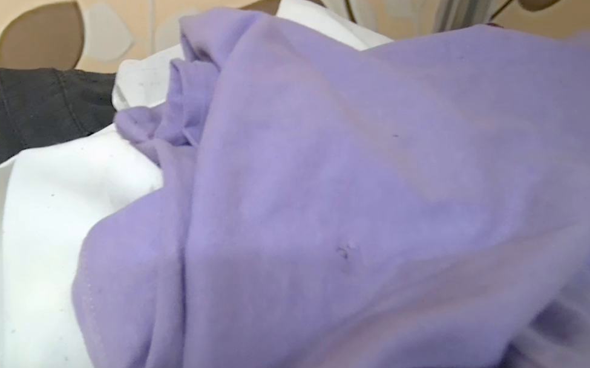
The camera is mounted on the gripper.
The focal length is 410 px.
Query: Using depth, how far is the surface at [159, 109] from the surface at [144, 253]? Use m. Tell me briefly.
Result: The Euclidean distance from the surface at [159, 109] to the surface at [144, 253] measures 0.108 m.
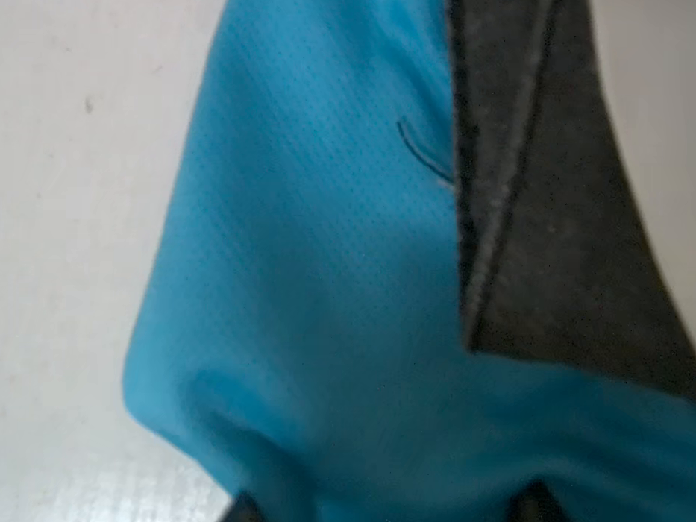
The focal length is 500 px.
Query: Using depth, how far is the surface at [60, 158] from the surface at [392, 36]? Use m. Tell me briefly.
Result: The Euclidean distance from the surface at [60, 158] to the surface at [392, 36] measures 0.077 m.
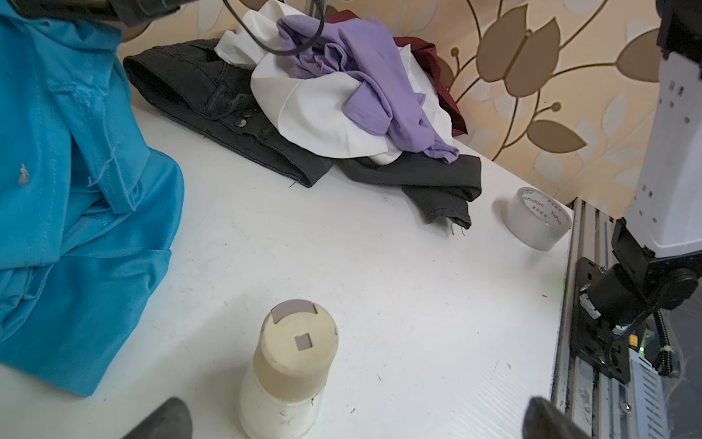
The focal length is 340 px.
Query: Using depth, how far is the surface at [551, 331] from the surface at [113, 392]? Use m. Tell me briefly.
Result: The Euclidean distance from the surface at [551, 331] to the surface at [113, 392] measures 0.461 m.
